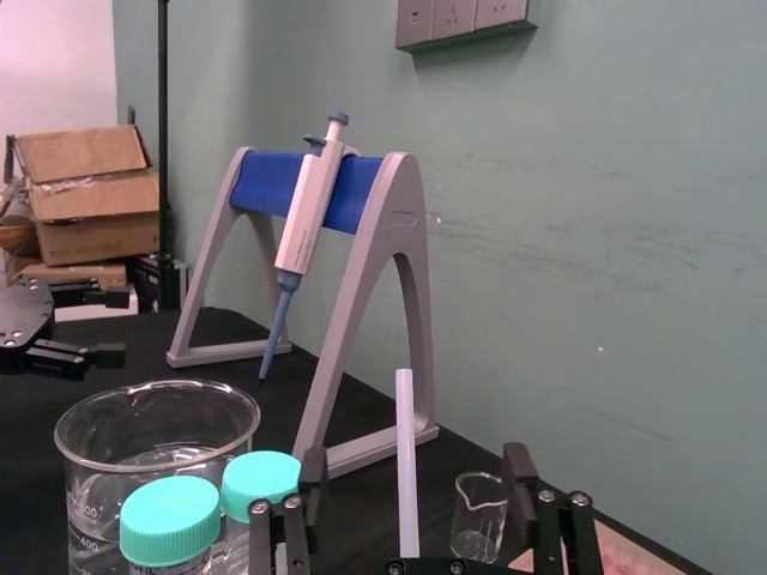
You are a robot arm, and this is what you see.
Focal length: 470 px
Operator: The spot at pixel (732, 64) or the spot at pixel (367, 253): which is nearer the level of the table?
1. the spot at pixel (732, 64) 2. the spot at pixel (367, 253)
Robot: 2
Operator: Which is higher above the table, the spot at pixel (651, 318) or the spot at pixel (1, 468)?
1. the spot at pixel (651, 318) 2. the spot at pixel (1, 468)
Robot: 1
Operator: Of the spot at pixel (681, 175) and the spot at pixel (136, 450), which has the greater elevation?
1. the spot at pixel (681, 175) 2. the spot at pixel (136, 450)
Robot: 1
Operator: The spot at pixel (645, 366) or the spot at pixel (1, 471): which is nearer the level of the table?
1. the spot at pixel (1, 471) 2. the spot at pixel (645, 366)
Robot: 1
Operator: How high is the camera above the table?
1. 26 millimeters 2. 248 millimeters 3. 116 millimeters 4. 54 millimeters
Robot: 2
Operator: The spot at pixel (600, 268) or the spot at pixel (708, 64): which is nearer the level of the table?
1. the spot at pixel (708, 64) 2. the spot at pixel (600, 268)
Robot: 2
